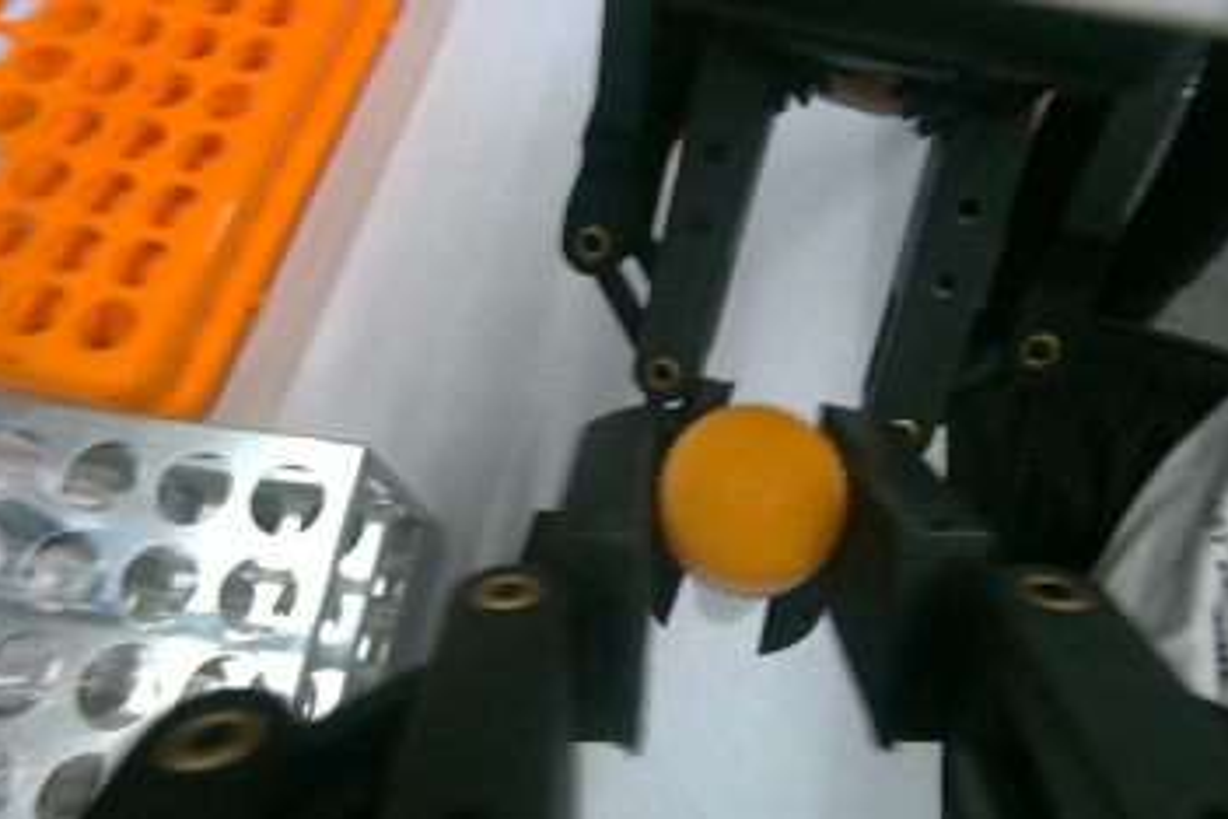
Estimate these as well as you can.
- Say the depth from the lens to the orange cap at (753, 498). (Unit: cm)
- 8.5 centimetres or so.
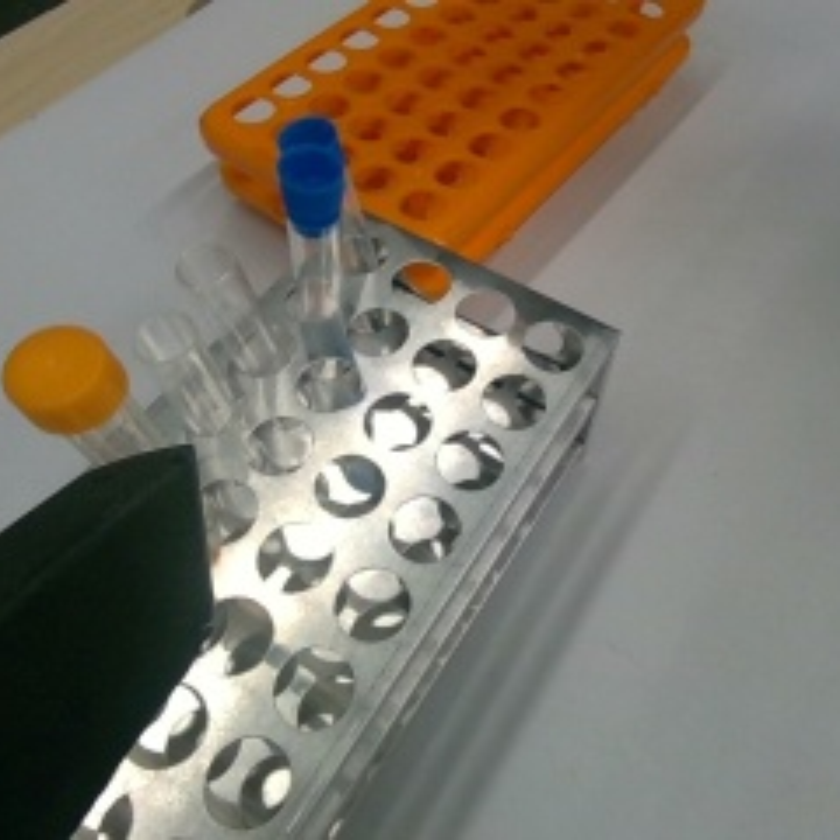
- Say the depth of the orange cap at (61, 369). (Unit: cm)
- 15.1 centimetres or so.
